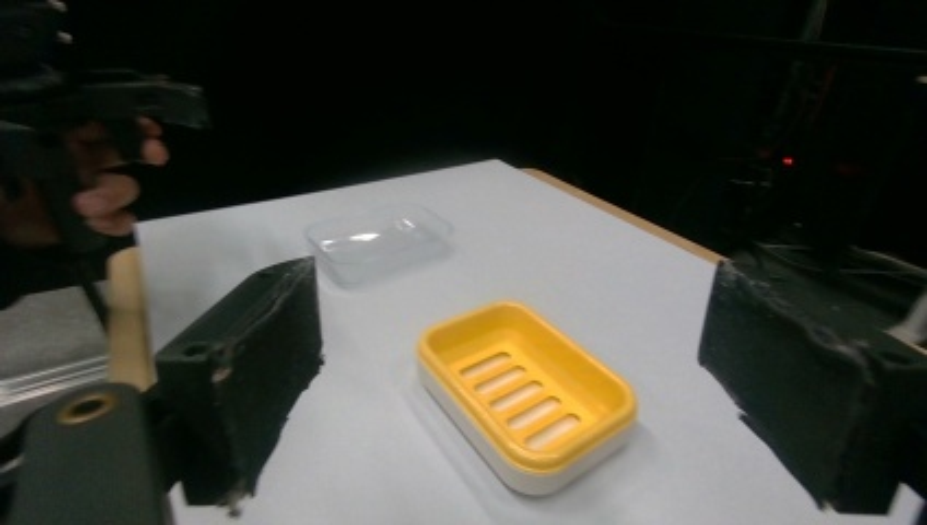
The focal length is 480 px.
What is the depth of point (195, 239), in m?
0.51
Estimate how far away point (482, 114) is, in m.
0.81
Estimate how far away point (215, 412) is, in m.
0.06
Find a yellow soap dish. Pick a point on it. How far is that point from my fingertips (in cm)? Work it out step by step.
Where the fingertips would meet: pixel (500, 289), depth ≈ 11.2 cm
Yellow soap dish: pixel (536, 401), depth ≈ 31.1 cm
Ahead = object depth - fingertip depth = 31.1 - 11.2 = 19.9 cm
Right of the fingertips ≈ 4.0 cm
Down from the fingertips ≈ 8.5 cm
Distance = √(ahead² + right² + down²) = √(19.9² + 4.0² + 8.5²) = 22.0 cm
